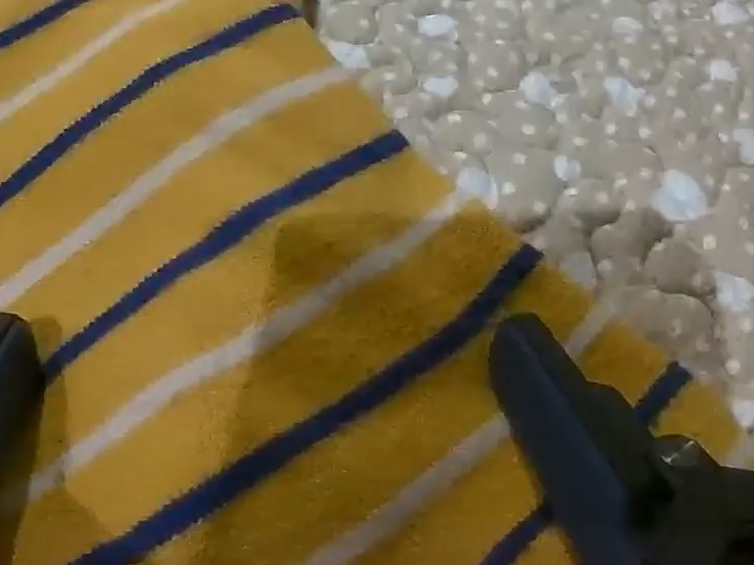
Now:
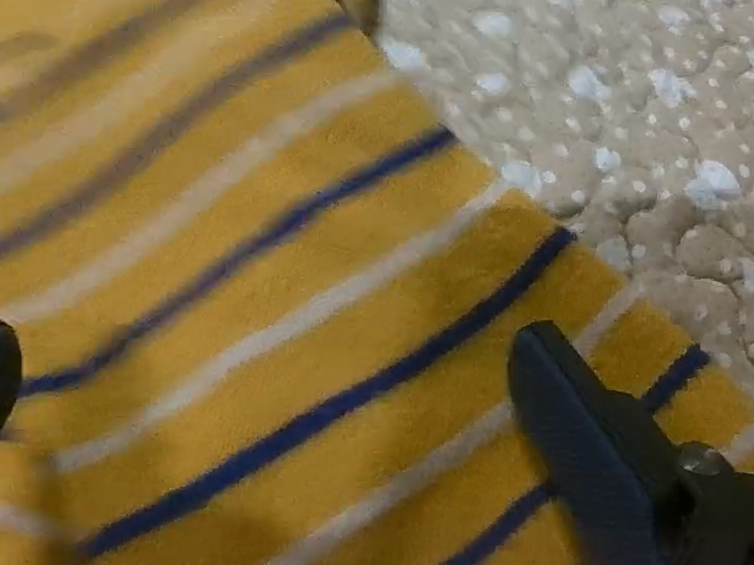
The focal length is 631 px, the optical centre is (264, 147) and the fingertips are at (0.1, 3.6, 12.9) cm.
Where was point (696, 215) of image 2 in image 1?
[663, 227]
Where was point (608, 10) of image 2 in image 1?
[559, 18]
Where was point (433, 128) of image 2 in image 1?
[386, 130]
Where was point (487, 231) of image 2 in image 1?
[448, 248]
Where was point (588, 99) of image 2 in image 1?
[543, 106]
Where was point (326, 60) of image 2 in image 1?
[270, 52]
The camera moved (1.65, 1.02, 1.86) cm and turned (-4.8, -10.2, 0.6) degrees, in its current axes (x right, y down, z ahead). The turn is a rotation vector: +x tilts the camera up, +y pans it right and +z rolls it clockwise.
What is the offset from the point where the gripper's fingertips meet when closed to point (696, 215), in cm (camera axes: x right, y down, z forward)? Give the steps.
Match in image 1: (663, 227)
Lens distortion: too large to triangulate
Depth ≈ 13.5 cm
Right of the camera ≈ 11.2 cm
Down from the camera ≈ 1.8 cm
From the fingertips = (right, down, depth) - fingertips = (11.2, 1.8, 13.5) - (0.1, 3.6, 12.9) = (11.1, -1.8, 0.6) cm
Between the fingers? no
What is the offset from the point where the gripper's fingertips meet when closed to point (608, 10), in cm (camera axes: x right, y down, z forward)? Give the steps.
Match in image 1: (559, 18)
Lens distortion: too large to triangulate
Depth ≈ 19.2 cm
Right of the camera ≈ 11.9 cm
Down from the camera ≈ -4.7 cm
From the fingertips = (right, down, depth) - fingertips = (11.9, -4.7, 19.2) - (0.1, 3.6, 12.9) = (11.8, -8.3, 6.3) cm
Between the fingers? no
